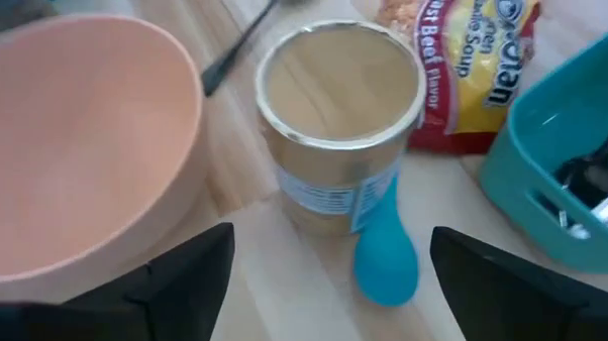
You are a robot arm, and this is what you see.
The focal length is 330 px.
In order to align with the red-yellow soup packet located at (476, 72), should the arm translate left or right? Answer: right
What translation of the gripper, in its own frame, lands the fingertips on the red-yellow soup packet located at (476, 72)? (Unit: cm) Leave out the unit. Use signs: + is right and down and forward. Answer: (9.0, -5.0, 10.6)
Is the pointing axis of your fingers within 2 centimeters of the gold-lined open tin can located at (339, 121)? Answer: nope
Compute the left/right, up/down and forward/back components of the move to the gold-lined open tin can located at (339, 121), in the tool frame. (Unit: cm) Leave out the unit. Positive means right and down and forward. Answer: (0.1, -3.6, 1.5)
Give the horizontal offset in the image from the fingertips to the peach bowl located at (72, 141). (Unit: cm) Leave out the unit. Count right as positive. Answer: -16.6
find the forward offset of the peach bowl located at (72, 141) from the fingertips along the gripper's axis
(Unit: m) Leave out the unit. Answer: 0.118
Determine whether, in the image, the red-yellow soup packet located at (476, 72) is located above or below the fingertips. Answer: above
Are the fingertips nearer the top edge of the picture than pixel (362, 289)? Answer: yep
